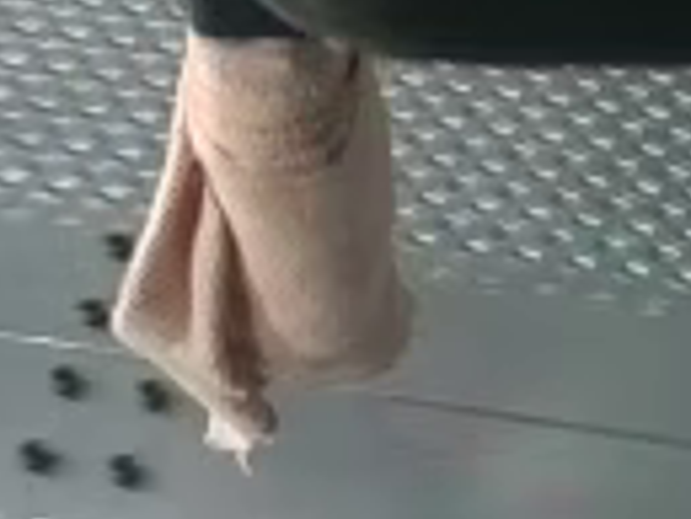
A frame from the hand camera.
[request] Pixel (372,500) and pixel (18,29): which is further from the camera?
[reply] pixel (18,29)
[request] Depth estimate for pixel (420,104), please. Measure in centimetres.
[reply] 66.0
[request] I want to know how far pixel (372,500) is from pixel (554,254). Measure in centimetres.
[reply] 12.4
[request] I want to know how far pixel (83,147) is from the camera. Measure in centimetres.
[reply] 65.2
